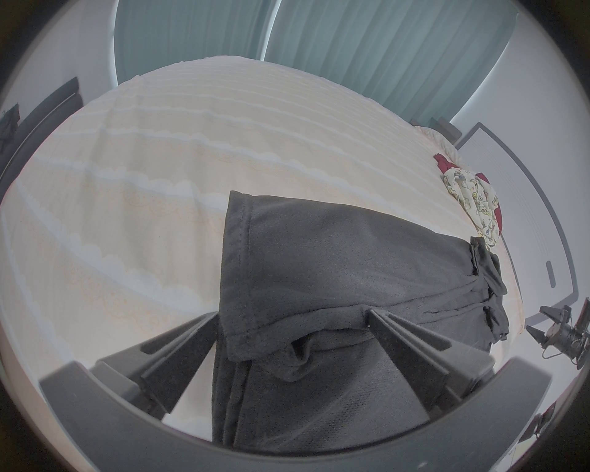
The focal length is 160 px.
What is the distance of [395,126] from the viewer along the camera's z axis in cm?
53.5

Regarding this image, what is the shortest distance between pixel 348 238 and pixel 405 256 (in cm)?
7.4

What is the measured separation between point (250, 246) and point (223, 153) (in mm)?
118

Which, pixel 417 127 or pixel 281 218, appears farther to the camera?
pixel 417 127

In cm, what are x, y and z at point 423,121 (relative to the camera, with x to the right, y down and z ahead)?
(131.7, -116.4, 110.8)

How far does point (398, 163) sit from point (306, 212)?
0.31 metres

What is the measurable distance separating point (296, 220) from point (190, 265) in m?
0.08

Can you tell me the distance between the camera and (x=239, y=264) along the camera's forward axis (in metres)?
0.09

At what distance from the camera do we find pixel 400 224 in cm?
15.4

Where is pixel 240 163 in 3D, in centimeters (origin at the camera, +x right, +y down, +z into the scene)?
(-5.4, -7.4, 14.8)

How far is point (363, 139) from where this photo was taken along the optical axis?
0.925ft

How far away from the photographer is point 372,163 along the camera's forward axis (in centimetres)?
23.8

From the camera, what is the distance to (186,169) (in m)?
0.12

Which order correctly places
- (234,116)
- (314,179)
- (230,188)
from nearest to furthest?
(230,188) → (314,179) → (234,116)

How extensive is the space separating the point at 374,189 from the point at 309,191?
10.4cm

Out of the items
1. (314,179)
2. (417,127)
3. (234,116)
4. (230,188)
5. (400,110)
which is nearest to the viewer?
(230,188)

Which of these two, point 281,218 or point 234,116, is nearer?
point 281,218

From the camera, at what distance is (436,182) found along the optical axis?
338 millimetres

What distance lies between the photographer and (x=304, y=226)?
0.361 ft

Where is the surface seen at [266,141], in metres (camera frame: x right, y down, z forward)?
(-0.034, -0.118, 0.179)

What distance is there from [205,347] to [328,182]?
180 millimetres

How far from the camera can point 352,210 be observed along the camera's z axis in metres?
0.14

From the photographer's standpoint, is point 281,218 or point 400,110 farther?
point 400,110
